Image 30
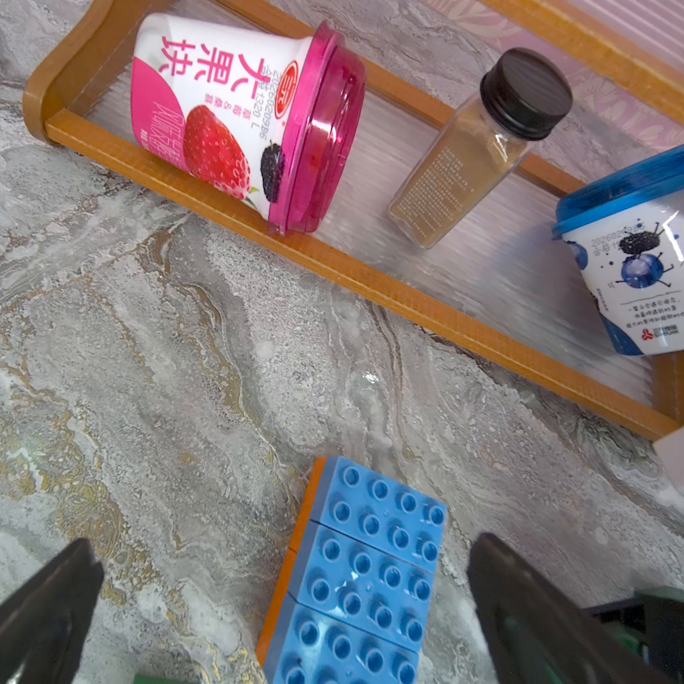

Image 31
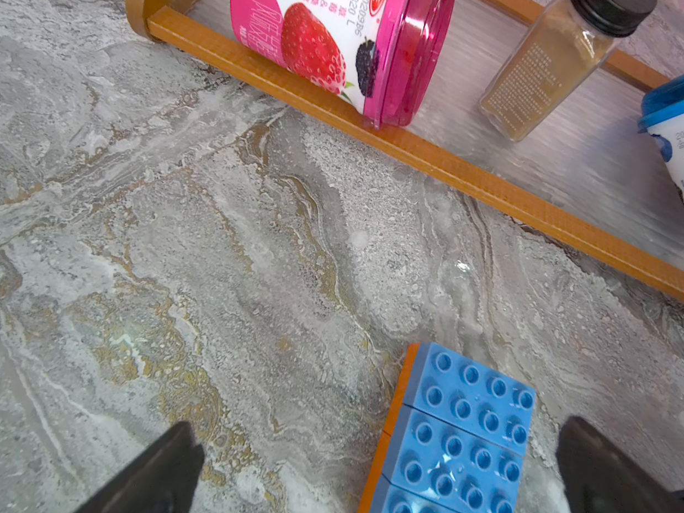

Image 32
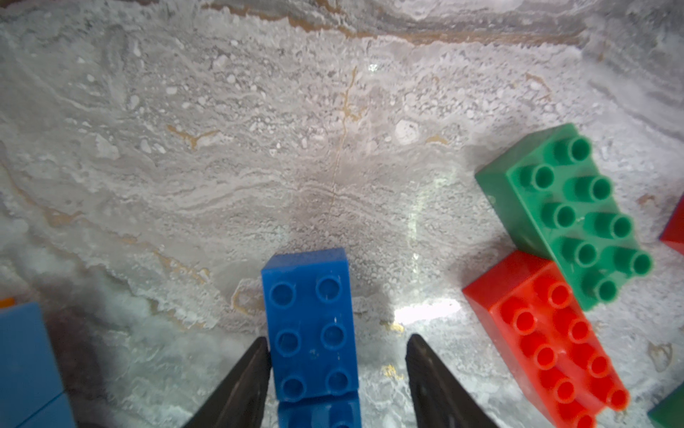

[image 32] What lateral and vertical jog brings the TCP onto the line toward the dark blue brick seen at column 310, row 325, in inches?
Left 0.4 in; up 0.6 in.
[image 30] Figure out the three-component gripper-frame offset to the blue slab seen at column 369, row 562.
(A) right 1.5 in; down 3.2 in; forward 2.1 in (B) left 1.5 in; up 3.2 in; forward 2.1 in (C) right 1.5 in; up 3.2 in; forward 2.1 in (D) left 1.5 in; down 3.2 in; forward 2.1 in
A
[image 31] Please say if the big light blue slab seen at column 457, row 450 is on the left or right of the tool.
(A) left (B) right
B
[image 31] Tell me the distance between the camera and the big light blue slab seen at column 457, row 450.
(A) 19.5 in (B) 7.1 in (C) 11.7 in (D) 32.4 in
B
